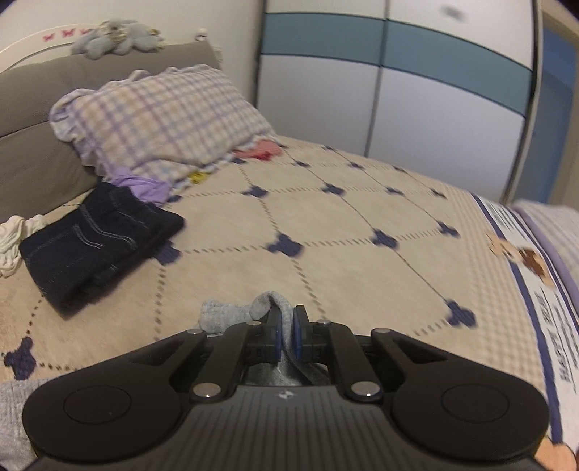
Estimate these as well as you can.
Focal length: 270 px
The camera sees the surface at column 59, row 299 at a depth of 0.24 m.
The scene depth at the surface at column 211, row 189 is 0.62 m.
The range from the camera to the surface at column 379, row 192 is 0.70 m.
The distance from the camera to the surface at column 101, row 51 is 0.50 m.
The depth of the surface at column 276, row 218 is 0.52 m.
